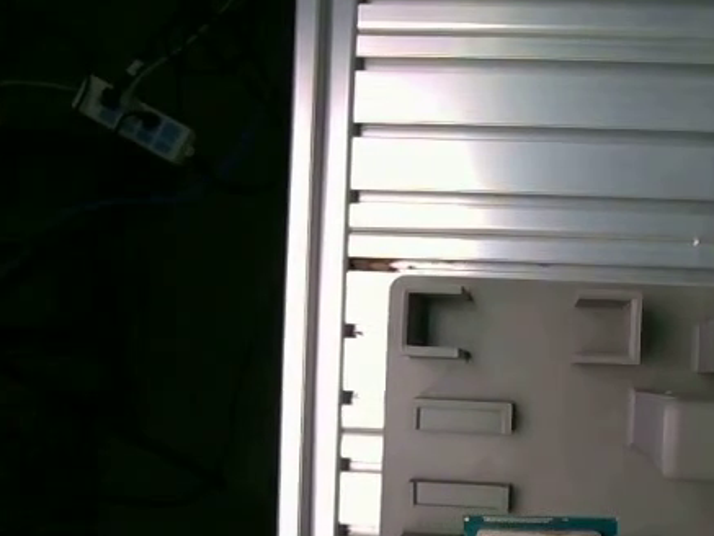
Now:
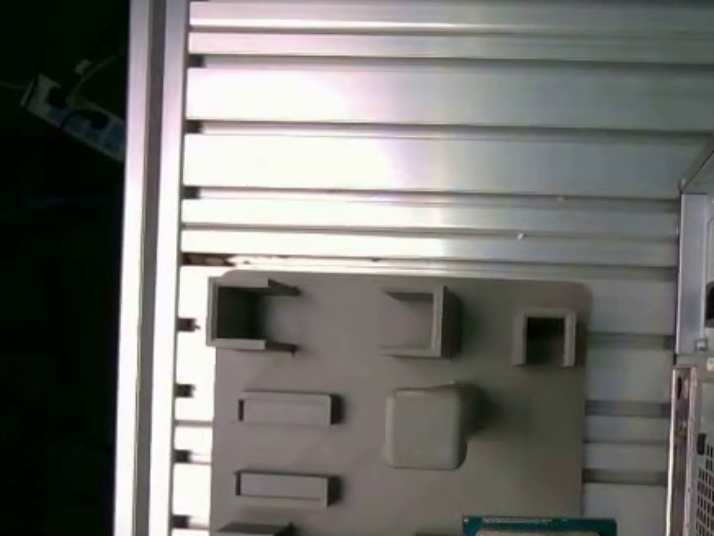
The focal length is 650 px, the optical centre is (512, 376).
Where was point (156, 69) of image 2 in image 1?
[323, 72]
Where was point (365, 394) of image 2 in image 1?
[541, 402]
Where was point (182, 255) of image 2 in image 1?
[348, 260]
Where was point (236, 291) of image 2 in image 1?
[419, 297]
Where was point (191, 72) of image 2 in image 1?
[359, 75]
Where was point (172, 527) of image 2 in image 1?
[337, 535]
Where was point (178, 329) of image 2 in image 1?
[345, 335]
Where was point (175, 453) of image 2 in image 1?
[340, 461]
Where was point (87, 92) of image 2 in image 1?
[140, 92]
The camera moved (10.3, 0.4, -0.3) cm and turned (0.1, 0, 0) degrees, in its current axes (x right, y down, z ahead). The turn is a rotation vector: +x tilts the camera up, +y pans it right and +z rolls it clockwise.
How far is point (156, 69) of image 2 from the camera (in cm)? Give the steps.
Same point in image 1: (323, 72)
Lens distortion: small
Without the rotation = (323, 72) rotated by (-0.1, 0, 0) degrees = (323, 73)
Disparity in x = 323 - 156 = 167 px
Pixels from centre = 323 - 512 = -189 px
Depth = (focal length · move right - pixels from centre · move ahead) / disparity = (650 · 10.3 - (-189) · (-0.3)) / 167 = (6695 - 56.7) / 167 = 6638.3 / 167 = 39.8 cm
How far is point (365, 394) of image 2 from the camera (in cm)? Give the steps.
Same point in image 1: (541, 402)
Lens distortion: small
Without the rotation = (541, 402) rotated by (-0.1, 0, 0) degrees = (541, 403)
Disparity in x = 541 - 365 = 176 px
Pixels from centre = 541 - 512 = 29 px
Depth = (focal length · move right - pixels from centre · move ahead) / disparity = (650 · 10.3 - 29 · (-0.3)) / 176 = (6695 - (-8.7)) / 176 = 6703.7 / 176 = 38.1 cm
